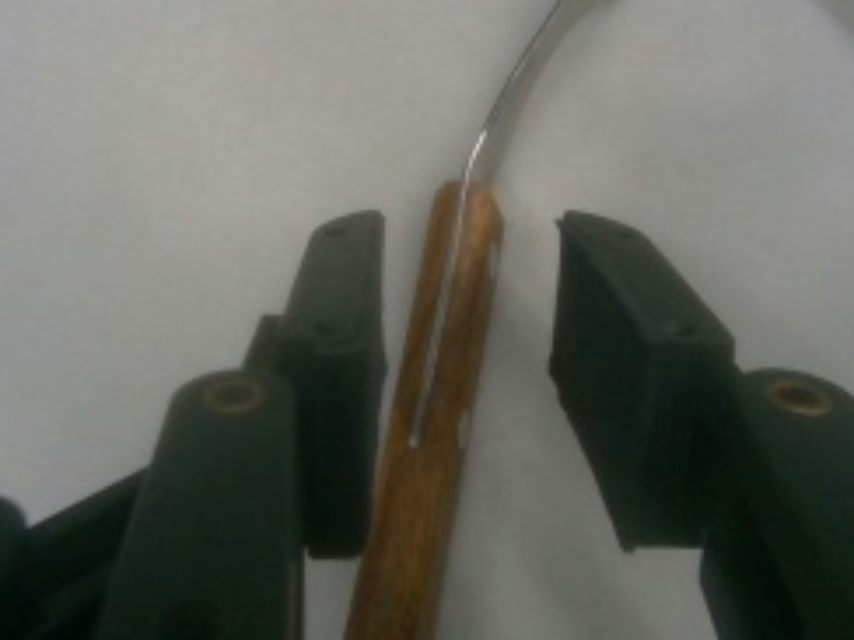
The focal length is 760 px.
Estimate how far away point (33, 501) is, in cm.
12.5
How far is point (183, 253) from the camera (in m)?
0.135
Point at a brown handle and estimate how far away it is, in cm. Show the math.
Location: (400, 578)
Endpoints: (394, 408), (466, 421)
Size in the image = √((466 − 394)² + (421 − 408)²) = 73 px
True size ≈ 1.1 cm
Distance = focal length × true size ÷ size in the image = 760 × 1.1 ÷ 73 = 11.5 cm
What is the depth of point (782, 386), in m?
0.069
